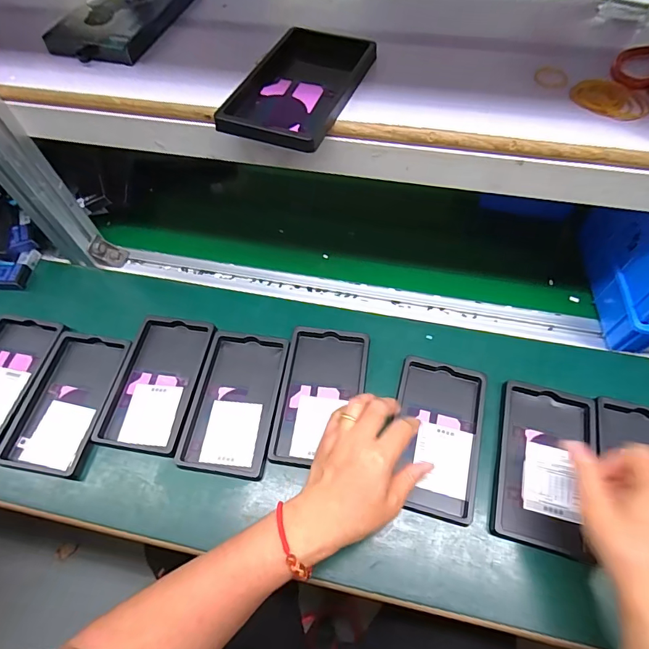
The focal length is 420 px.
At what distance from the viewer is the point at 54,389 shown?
1.602 feet

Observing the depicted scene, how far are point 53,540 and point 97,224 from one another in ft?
3.235

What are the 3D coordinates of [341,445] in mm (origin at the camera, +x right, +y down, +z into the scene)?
(15, 106, 364)

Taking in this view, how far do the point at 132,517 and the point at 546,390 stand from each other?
45.4 cm

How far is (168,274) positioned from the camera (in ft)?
1.905

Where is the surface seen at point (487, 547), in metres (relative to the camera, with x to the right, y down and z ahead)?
(0.155, 0.211, 0.394)

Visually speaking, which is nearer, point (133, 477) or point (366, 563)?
point (366, 563)

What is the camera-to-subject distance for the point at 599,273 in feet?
1.694

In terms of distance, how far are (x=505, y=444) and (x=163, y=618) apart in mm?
344

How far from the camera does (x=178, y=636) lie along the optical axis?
0.308m

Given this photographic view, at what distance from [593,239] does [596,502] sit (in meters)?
0.345

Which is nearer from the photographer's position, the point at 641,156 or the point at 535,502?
the point at 641,156

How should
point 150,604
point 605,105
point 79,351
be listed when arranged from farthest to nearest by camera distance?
1. point 79,351
2. point 605,105
3. point 150,604

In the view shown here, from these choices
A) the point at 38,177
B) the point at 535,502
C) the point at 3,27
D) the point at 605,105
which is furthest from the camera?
the point at 3,27

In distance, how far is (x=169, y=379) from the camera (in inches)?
19.25

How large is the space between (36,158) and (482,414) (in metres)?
0.560

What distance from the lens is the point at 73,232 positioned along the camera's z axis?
1.748ft

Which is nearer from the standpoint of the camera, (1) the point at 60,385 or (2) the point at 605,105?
(2) the point at 605,105

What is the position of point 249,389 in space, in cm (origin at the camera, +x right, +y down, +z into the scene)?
(-8.6, 7.5, 47.9)

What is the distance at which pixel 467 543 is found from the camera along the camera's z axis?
396 mm

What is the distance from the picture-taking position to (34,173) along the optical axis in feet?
1.503

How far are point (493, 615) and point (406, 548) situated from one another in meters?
0.089

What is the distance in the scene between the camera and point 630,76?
1.241ft
